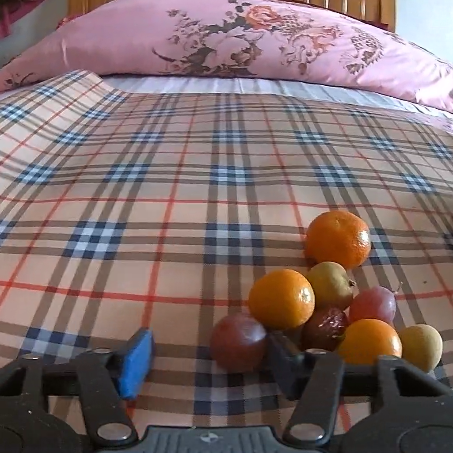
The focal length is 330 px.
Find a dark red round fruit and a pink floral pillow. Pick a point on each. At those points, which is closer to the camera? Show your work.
Dark red round fruit: at (236, 344), depth ≈ 14.6 cm
Pink floral pillow: at (160, 29), depth ≈ 60.8 cm
Comparison: 14.6 < 60.8
Answer: dark red round fruit
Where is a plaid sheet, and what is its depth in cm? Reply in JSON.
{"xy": [77, 215], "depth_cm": 24.6}
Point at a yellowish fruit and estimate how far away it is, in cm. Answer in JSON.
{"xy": [420, 340], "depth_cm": 13.7}
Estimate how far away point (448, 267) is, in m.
0.203
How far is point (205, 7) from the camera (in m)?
0.617
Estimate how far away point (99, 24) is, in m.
0.596
